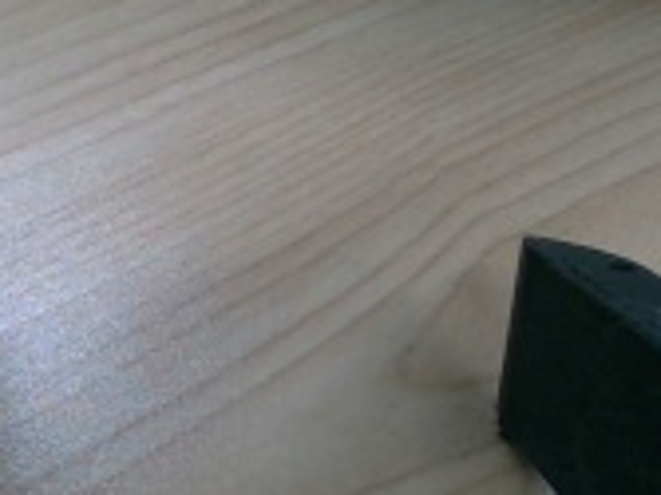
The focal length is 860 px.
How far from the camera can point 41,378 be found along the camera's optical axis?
101mm

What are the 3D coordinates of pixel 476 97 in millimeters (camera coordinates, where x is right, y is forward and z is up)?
(21, 138, 23)

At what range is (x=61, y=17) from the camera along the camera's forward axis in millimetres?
130

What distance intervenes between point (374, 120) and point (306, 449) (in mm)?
52

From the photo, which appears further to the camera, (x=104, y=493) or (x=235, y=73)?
(x=235, y=73)

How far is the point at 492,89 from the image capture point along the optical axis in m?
0.140

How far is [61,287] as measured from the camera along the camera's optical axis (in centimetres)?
10.8

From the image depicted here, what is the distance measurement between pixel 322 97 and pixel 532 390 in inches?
2.30

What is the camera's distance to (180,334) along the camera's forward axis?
10.8cm

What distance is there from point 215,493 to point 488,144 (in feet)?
0.217

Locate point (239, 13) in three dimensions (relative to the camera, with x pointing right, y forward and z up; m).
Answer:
(-0.015, 0.138, 0.037)

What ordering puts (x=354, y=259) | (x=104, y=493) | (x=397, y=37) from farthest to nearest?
(x=397, y=37) → (x=354, y=259) → (x=104, y=493)

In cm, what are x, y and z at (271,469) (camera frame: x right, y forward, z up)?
(-0.7, 10.3, -2.6)

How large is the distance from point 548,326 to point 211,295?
0.043 metres

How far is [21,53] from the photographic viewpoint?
0.411ft

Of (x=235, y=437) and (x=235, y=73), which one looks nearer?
(x=235, y=437)

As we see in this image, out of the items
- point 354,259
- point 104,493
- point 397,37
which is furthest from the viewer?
point 397,37

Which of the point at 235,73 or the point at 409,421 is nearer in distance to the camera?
the point at 409,421

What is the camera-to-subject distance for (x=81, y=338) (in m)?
0.105

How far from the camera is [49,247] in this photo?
4.34 inches

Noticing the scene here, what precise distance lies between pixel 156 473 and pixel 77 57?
6.5 cm

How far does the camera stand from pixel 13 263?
4.26 inches
